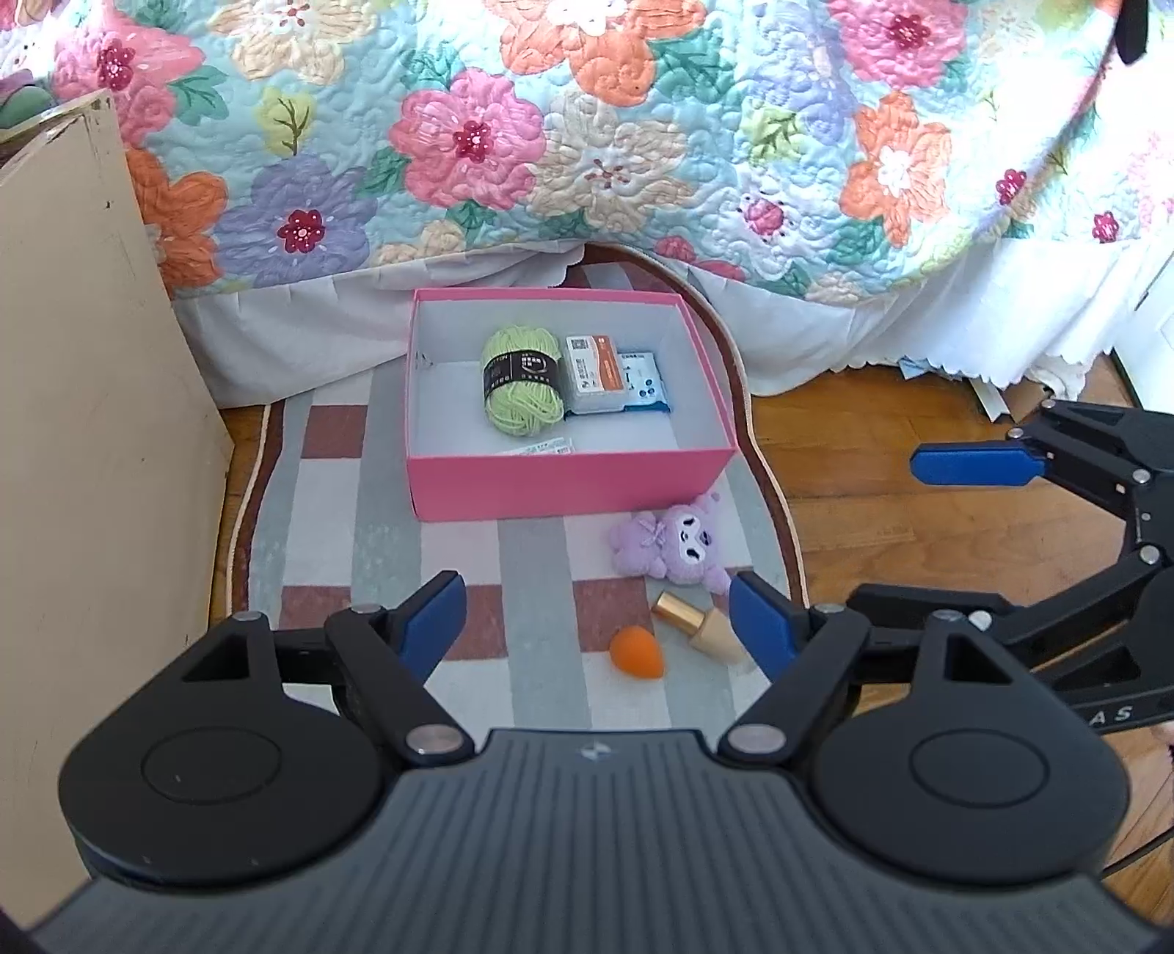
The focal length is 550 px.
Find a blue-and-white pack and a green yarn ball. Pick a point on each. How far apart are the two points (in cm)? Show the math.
Blue-and-white pack: at (646, 379), depth ≈ 59.8 cm
Green yarn ball: at (519, 390), depth ≈ 49.8 cm
Gap in the image plane ≈ 12.8 cm
Depth gap = 59.8 - 49.8 = 10.0 cm
Total distance = sqrt(gap in the image plane^2 + depth gap^2) = sqrt(12.8^2 + 10.0^2) = 16.2 cm
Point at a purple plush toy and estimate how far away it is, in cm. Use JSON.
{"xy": [672, 547], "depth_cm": 47.6}
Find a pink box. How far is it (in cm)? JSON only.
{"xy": [569, 481], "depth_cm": 45.4}
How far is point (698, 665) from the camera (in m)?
0.448
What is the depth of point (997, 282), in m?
0.552
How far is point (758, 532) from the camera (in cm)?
54.3
